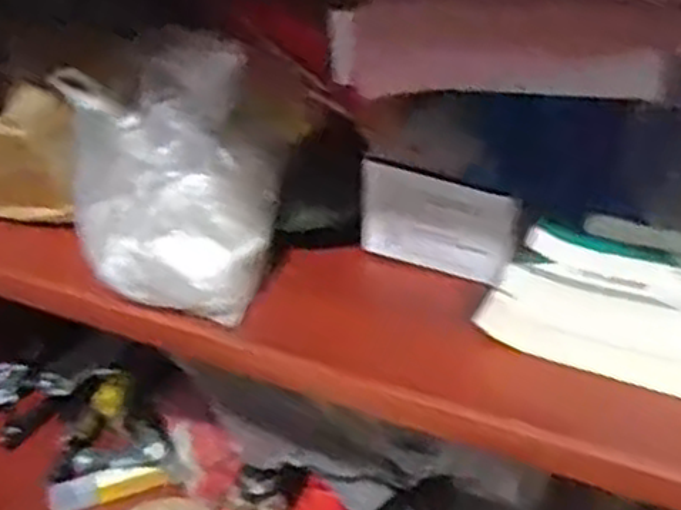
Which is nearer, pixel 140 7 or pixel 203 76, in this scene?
pixel 203 76

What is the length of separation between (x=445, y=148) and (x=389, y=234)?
0.190ft

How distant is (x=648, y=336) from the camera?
44.1cm

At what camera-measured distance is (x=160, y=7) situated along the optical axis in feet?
2.098

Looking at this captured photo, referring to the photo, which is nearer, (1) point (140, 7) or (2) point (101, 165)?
(2) point (101, 165)

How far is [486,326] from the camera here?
0.471 metres

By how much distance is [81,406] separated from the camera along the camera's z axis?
0.803 m

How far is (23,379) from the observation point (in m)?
0.809

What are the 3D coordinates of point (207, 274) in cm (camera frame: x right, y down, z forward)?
(-6.8, 1.0, 50.1)

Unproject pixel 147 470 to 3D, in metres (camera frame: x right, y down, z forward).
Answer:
(-0.141, 0.160, 0.731)

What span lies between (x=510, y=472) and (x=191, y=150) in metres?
0.325

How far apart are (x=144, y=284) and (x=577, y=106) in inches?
9.45

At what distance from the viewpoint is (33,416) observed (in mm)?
792

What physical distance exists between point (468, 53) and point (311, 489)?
0.338 m

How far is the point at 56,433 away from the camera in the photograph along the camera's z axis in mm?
808

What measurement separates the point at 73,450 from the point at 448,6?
0.490 meters

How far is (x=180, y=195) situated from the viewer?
0.525 m

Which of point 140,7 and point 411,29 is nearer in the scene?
point 411,29

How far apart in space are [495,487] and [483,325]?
0.220 m

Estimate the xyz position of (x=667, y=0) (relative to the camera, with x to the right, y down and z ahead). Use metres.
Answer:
(0.158, -0.123, 0.441)

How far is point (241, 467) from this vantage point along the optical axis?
0.679 metres
